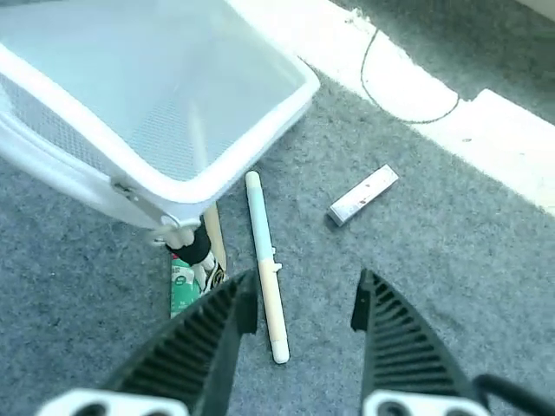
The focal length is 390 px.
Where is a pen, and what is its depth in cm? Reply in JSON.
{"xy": [262, 261], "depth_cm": 28.2}
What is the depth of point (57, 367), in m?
0.26
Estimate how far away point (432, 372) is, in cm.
8.4
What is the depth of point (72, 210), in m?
0.29
